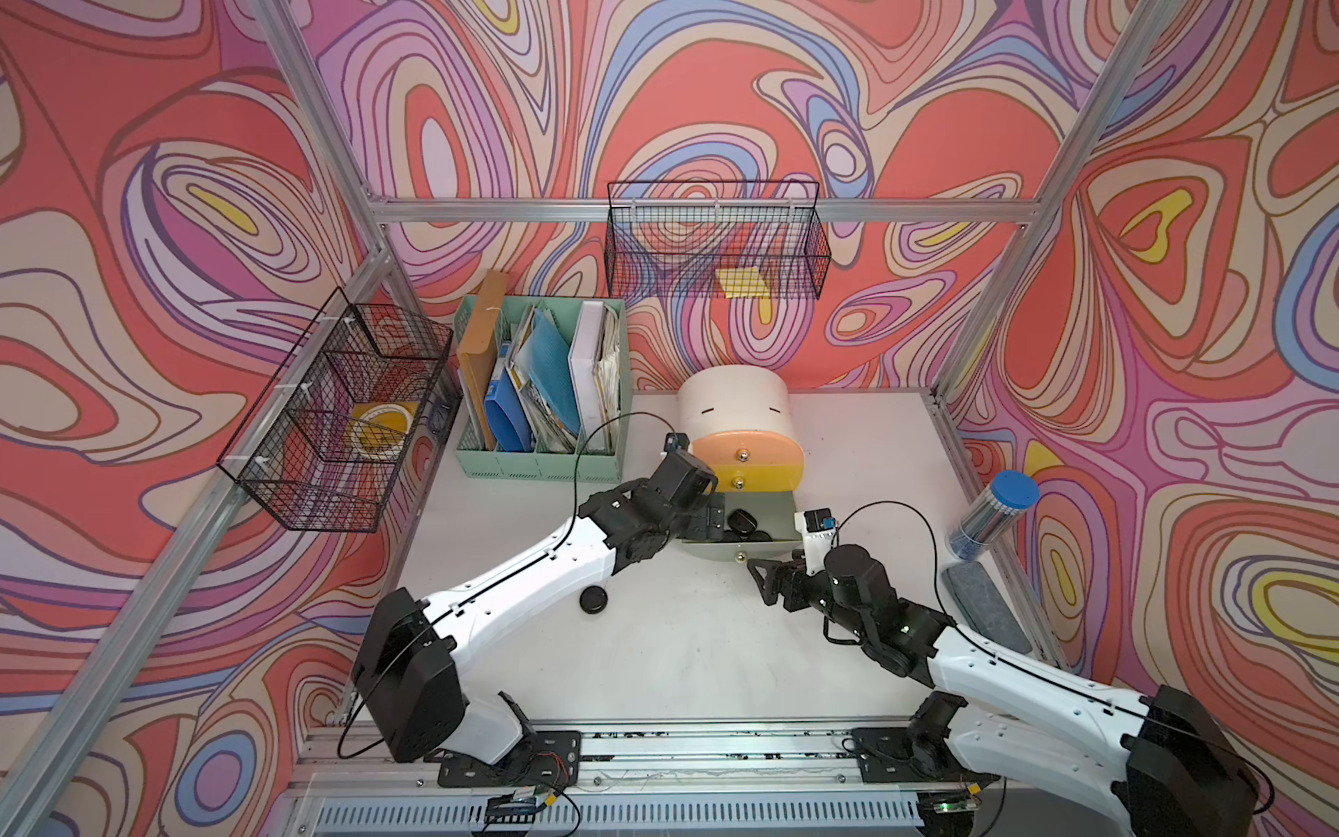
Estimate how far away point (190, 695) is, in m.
0.586
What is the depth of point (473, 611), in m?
0.446
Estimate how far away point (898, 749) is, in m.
0.752
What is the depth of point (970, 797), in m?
0.719
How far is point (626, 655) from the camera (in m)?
0.852
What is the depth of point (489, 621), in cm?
43.9
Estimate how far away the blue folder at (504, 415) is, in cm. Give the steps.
Endpoints: (492, 377), (517, 453)
Actual span ≈ 15.7 cm
Apparent span = √((517 - 492)² + (453 - 377)²) = 80 px
Focal length ≈ 510 px
Distance from the camera = focal length · actual span / apparent span = 510 · 15.7 / 80 = 100.1 cm
